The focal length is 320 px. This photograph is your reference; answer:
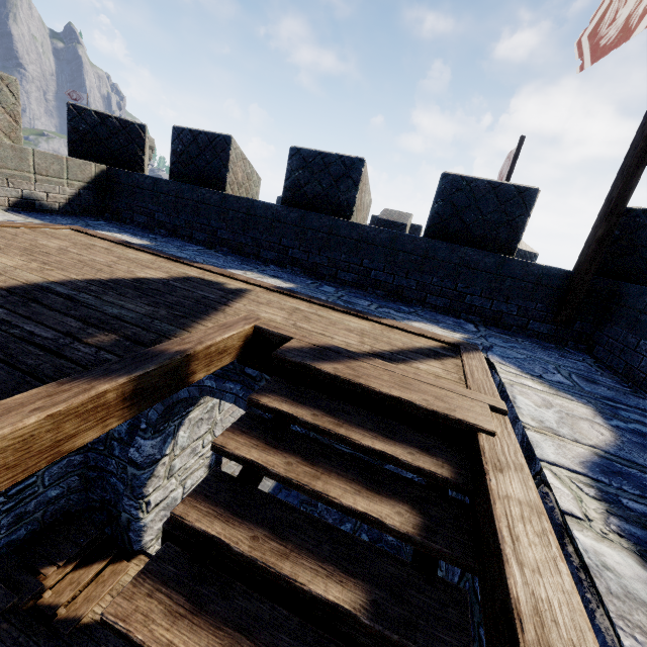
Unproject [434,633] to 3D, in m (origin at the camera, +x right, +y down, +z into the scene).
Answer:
(0.44, 1.22, 1.27)

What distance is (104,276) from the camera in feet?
10.3

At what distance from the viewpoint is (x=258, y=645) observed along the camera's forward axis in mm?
1269

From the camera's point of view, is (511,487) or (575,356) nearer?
(511,487)

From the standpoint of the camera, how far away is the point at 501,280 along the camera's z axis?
15.3ft

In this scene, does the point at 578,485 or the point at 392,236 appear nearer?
the point at 578,485

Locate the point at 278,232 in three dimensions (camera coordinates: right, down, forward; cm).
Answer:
(-78, -159, 562)

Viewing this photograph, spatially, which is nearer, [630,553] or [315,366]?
[630,553]

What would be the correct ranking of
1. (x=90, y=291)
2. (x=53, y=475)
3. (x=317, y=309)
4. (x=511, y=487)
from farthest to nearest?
(x=53, y=475) → (x=317, y=309) → (x=90, y=291) → (x=511, y=487)

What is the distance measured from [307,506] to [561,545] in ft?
13.2

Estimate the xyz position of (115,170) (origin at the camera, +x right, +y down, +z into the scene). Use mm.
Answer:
(-4149, -3059, 6461)

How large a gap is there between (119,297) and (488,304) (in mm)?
4650

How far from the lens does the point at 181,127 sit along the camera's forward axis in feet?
19.9

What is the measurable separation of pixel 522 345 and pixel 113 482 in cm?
758

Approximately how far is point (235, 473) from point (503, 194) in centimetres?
829

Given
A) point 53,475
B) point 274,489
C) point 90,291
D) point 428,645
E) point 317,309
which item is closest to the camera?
point 428,645

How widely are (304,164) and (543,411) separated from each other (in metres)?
4.96

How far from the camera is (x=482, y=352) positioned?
346 cm

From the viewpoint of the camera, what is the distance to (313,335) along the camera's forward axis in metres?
2.85

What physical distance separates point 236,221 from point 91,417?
5.02 metres

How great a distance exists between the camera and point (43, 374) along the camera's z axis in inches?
60.7

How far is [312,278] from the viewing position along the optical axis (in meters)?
5.39

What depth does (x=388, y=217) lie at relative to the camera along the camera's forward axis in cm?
1408
